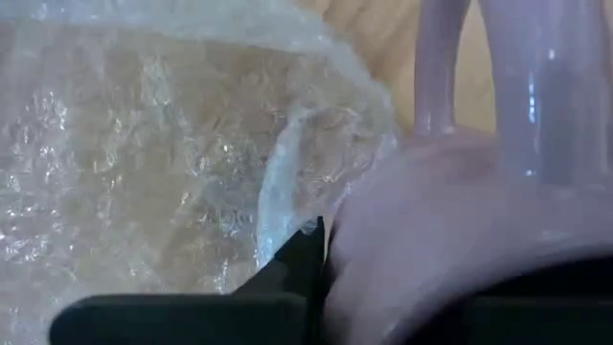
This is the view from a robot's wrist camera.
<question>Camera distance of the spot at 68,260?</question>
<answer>That's 13.1 cm.</answer>
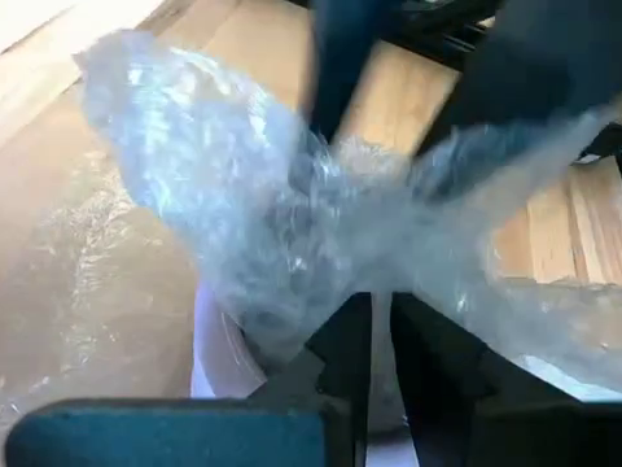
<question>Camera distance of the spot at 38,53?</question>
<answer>That's 24.8 cm.</answer>
